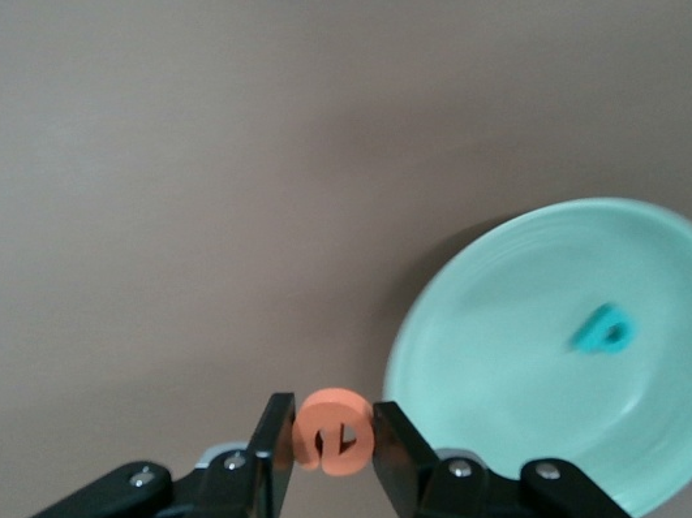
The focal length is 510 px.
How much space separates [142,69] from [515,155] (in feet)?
0.61

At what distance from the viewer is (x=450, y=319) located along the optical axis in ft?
0.88

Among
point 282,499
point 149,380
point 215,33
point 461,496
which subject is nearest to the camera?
point 461,496

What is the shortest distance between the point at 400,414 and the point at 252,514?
2.31 inches

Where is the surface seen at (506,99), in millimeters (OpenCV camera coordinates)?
(80, -80, 245)

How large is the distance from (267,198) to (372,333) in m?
0.09

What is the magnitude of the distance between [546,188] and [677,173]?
0.07m

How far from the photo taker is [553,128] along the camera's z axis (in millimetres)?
249

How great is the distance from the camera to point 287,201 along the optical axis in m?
0.26

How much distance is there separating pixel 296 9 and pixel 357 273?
13.2 centimetres

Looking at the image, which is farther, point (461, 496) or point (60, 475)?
point (60, 475)

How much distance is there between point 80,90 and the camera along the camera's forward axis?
9.39 inches

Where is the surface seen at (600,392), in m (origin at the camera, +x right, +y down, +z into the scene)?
(0.148, 0.078, 0.287)

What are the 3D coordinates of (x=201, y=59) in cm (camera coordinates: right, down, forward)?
(-6.8, -9.4, 23.6)

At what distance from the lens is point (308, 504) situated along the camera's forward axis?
1.004 feet

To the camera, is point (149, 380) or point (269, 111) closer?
point (269, 111)

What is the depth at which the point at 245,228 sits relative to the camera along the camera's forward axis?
0.26 m

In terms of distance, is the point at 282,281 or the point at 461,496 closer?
the point at 461,496

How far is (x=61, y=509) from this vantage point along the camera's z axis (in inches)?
4.13

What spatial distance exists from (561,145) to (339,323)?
0.15m

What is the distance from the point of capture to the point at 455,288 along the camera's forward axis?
26.1 cm

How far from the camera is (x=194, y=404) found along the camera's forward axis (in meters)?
0.28

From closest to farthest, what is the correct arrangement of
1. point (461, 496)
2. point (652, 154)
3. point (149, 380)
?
point (461, 496)
point (652, 154)
point (149, 380)
